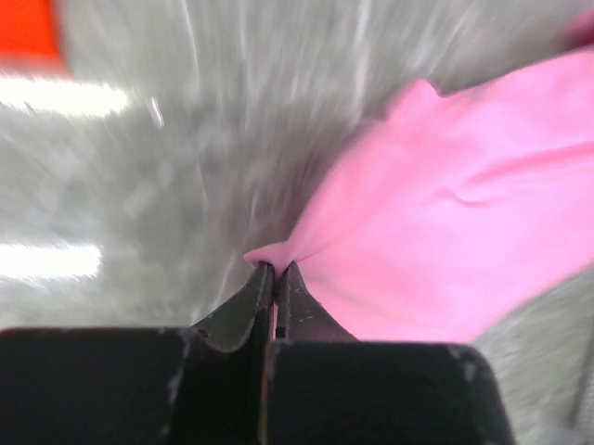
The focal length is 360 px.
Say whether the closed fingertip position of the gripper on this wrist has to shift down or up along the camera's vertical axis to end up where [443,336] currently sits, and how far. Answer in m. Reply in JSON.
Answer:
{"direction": "down", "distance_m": 0.086}

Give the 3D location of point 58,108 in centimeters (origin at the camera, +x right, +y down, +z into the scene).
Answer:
(-13.7, -6.8, 20.8)

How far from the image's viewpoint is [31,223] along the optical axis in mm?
216

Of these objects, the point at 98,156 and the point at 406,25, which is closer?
the point at 98,156

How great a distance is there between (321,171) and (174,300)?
146 mm

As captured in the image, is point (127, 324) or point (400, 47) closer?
point (127, 324)

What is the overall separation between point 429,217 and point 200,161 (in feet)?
0.560

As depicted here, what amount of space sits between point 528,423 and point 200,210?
543 mm

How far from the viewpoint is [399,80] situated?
0.946 feet

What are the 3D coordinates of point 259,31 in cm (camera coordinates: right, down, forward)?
(-2.4, -12.8, 24.0)

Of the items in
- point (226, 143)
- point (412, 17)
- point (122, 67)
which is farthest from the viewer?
point (412, 17)

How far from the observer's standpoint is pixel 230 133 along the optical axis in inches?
9.79

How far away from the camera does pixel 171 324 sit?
0.873 ft

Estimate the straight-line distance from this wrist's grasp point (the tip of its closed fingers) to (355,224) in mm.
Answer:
115

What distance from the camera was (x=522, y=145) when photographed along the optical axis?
0.274 metres

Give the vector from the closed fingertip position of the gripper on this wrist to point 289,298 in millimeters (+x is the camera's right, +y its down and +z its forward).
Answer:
(4, 3, -48)

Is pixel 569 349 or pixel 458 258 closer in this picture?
pixel 458 258

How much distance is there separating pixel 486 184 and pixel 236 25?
0.700ft

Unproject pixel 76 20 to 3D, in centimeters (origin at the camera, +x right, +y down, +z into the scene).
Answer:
(-12.3, -11.4, 20.1)

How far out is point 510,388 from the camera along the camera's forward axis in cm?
46.2

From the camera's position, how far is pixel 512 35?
1.056ft

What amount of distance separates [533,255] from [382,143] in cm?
20.4

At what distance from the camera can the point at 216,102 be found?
240 mm

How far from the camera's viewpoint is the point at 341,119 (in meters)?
0.278

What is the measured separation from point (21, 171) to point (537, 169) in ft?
1.167

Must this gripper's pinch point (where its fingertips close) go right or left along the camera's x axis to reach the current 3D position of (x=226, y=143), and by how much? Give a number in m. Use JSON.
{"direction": "left", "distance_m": 0.041}

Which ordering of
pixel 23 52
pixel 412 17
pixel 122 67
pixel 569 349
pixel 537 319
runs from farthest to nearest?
pixel 569 349
pixel 537 319
pixel 412 17
pixel 122 67
pixel 23 52
